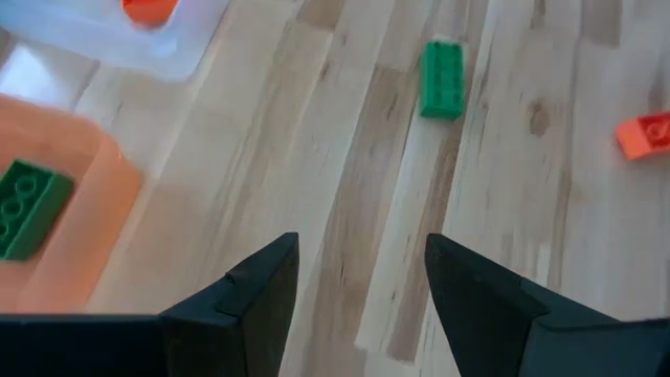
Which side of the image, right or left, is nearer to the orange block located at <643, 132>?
Right

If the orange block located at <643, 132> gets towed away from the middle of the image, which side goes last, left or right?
Left

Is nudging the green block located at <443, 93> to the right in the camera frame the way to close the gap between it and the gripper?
No

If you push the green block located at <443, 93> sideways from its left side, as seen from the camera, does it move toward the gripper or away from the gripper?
Away from the gripper

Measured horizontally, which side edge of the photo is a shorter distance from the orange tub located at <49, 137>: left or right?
Left

